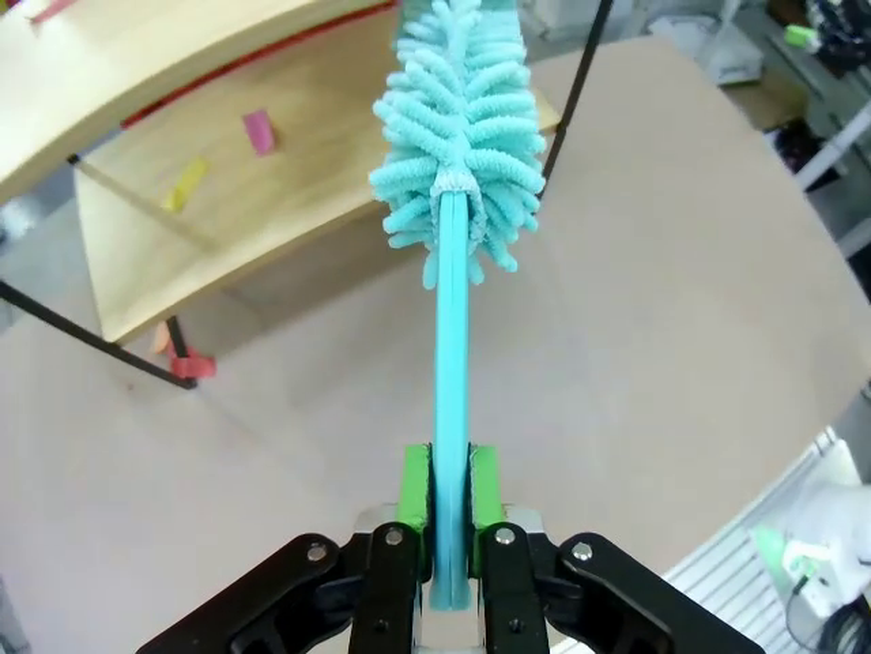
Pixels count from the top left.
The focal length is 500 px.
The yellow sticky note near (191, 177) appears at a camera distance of 13.5 inches.
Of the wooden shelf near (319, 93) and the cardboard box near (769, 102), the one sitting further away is the cardboard box.
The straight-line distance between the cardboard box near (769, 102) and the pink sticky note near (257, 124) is 87.8 inches.
